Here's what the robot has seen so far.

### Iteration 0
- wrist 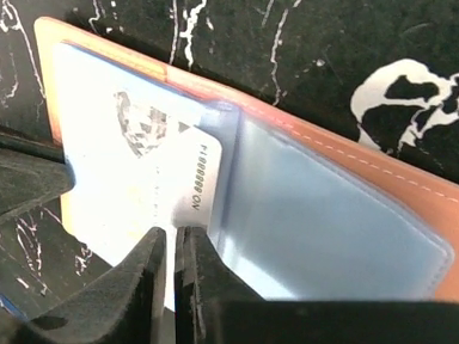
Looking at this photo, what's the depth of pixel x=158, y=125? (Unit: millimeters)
131 mm


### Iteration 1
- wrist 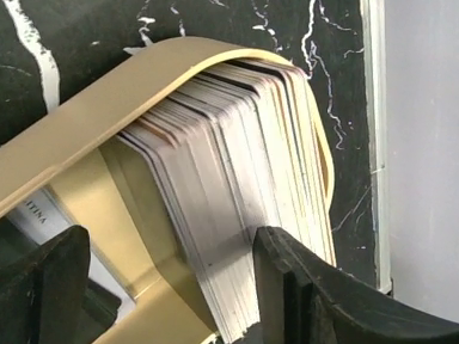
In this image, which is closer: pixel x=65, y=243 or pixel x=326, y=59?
pixel x=65, y=243


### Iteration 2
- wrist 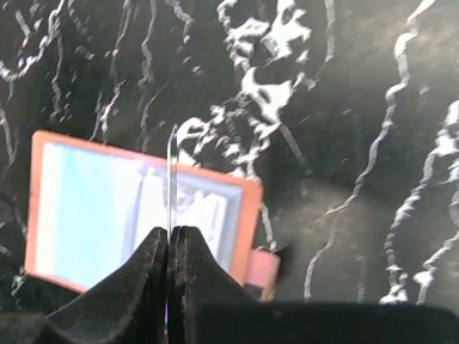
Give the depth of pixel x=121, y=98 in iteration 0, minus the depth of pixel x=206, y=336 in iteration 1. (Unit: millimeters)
-42 mm


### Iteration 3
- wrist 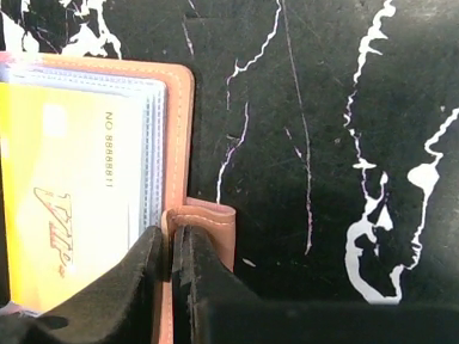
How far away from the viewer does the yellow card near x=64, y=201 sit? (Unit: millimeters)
161 mm

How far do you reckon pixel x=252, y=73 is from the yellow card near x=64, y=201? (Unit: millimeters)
79 mm

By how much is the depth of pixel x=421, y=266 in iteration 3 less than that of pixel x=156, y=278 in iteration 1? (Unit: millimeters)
76 mm

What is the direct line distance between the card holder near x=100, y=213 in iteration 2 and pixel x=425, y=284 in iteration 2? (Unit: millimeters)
192 mm

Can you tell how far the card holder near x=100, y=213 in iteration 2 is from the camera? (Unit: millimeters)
296 mm

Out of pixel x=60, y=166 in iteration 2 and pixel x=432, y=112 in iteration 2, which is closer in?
pixel x=432, y=112 in iteration 2

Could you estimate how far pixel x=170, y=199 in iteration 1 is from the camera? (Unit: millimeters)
129 mm

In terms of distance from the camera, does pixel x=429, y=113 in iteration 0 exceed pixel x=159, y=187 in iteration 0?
no

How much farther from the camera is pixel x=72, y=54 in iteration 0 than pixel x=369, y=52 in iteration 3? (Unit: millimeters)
29 mm

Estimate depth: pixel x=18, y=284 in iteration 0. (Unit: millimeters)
317 mm

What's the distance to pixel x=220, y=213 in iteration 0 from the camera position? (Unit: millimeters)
131 mm

